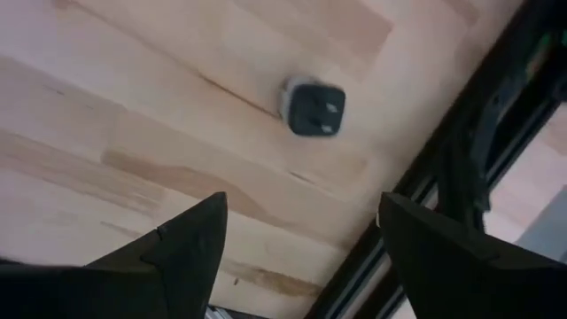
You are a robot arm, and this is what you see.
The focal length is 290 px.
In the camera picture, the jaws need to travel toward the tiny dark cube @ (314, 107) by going up.
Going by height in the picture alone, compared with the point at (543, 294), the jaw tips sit higher.
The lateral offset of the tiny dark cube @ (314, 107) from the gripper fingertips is 1 cm to the right.
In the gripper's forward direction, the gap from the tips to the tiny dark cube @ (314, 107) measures 9 cm.
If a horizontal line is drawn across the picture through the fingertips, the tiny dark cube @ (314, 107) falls above it.
